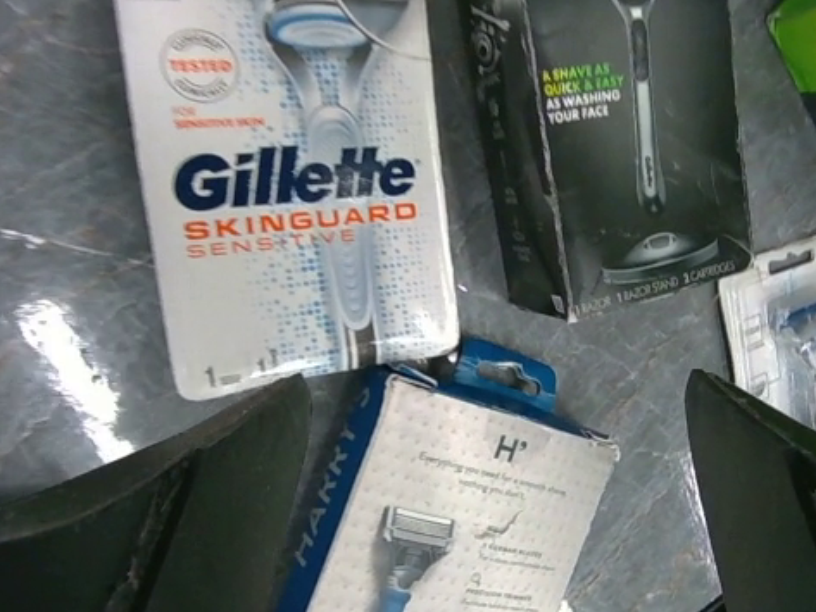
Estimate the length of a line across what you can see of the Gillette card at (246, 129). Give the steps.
True span ≈ 10.5 cm
Edge pixels: (135, 146), (434, 101)
Span in pixels = √((434 - 135)² + (146 - 101)²) = 302 px
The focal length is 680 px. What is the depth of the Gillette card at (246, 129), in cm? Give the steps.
Distance from the camera = focal length × true span / span in pixels = 680 × 10.5 / 302 = 23.6 cm
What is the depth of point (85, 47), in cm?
22.6
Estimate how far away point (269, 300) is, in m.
0.240
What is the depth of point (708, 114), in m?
0.279
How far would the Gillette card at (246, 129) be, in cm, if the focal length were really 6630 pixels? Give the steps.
Distance from the camera = focal length × true span / span in pixels = 6630 × 10.5 / 302 = 230.5 cm
